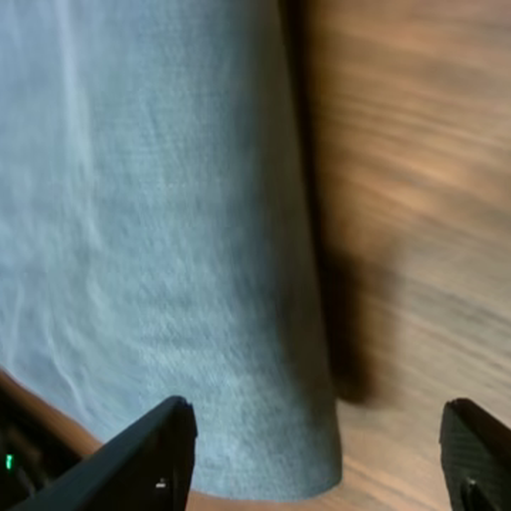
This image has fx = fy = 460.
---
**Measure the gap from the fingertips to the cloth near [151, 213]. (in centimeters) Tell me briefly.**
Around 9.2 cm, I'd say.

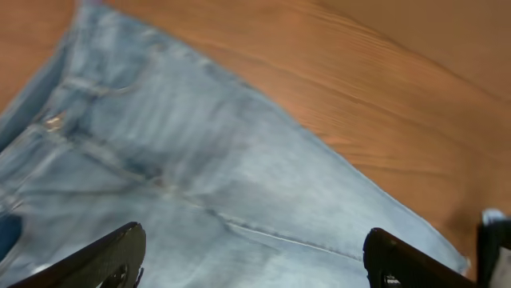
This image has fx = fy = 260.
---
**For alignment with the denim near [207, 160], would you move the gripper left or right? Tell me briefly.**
Looks like left.

